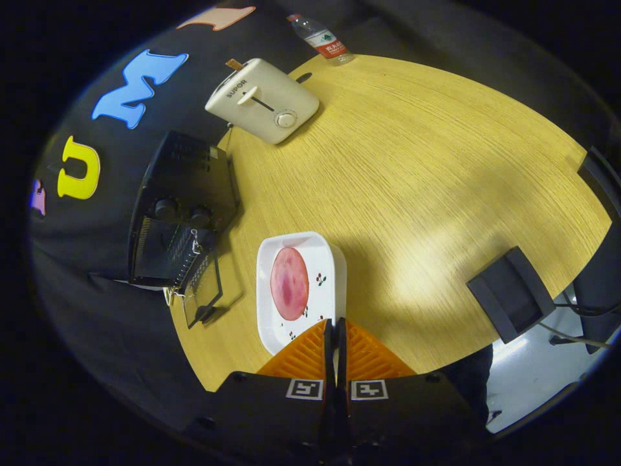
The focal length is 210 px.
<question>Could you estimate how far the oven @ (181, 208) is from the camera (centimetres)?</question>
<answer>About 29.0 centimetres.</answer>
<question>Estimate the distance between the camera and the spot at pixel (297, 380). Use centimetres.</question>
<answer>About 6.6 centimetres.</answer>
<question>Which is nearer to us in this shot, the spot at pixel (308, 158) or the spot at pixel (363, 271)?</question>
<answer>Closer: the spot at pixel (363, 271)</answer>
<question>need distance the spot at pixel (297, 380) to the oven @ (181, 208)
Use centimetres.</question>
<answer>Around 32.5 centimetres.</answer>
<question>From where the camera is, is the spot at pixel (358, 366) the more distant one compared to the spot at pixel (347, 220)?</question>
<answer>no</answer>
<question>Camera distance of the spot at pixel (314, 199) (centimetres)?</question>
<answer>Around 25.7 centimetres.</answer>
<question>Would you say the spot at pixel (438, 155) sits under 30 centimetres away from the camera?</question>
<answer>yes</answer>
